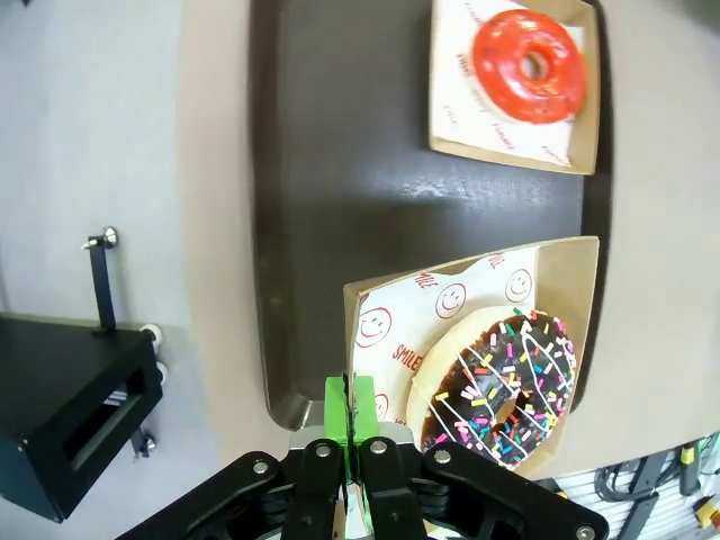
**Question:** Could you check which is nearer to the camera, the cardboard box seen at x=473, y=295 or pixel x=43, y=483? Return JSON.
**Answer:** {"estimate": "cardboard box seen at x=473, y=295"}

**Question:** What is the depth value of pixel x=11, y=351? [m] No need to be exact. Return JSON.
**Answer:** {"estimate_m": 0.93}

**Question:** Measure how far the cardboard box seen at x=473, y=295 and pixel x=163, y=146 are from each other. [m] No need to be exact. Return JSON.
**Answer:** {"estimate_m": 1.18}

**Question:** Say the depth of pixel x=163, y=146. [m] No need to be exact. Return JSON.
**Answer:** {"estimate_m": 1.09}

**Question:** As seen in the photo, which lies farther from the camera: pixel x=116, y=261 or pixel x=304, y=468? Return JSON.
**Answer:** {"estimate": "pixel x=116, y=261"}

